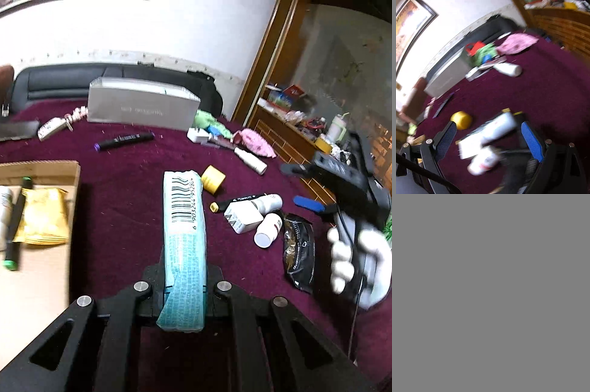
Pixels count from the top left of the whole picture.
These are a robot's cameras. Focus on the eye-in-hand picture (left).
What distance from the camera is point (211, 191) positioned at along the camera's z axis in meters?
0.312

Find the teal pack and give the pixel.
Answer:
[184,238]

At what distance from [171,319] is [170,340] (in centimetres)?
11.5

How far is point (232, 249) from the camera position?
24.4 cm

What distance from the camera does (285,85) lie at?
124.1cm

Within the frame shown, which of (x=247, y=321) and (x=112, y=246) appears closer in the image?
(x=247, y=321)

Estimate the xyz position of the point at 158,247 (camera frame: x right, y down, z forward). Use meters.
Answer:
(-0.044, 0.060, 0.210)

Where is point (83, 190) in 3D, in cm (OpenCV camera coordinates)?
(-16.0, -0.9, 23.0)

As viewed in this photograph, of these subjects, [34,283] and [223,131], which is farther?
[223,131]

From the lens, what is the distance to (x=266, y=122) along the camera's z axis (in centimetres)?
125.3

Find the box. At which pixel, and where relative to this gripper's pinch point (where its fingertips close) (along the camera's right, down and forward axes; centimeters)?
(28, 169), offset (-22.4, -8.3, 5.3)

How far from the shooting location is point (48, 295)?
0.373 ft

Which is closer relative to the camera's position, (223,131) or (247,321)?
(247,321)

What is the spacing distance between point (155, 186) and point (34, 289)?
0.227 meters

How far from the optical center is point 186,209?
0.269ft

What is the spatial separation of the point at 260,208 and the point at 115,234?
8.96 inches

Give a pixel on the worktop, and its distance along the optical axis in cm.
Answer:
(125,175), 28.4 cm

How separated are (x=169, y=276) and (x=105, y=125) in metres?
0.437

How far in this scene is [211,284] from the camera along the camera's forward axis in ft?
0.256

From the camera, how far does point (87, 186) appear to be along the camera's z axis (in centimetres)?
24.0
